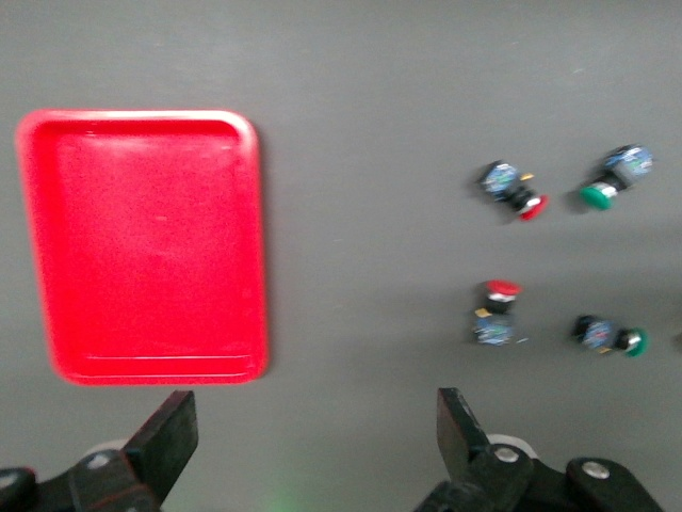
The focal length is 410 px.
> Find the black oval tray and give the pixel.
no black oval tray visible
